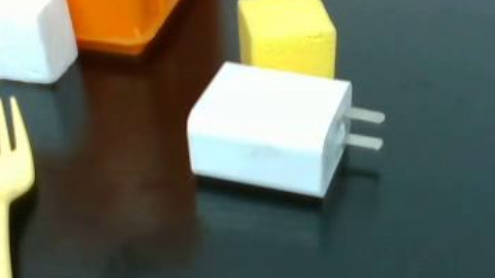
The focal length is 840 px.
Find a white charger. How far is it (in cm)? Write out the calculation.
Position in the image: (264, 128)
Opposite edges: (190, 116), (379, 147)
Size in pixels = √((379 - 190)² + (147 - 116)²) = 192 px
Real size ≈ 7.9 cm
Distance = focal length · real size / size in pixels = 840 · 7.9 / 192 = 34.6 cm
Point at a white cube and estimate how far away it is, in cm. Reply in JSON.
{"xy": [18, 21], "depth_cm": 36.2}
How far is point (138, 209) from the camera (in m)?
0.32
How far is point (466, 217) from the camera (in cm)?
32.6
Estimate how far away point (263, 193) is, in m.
0.33
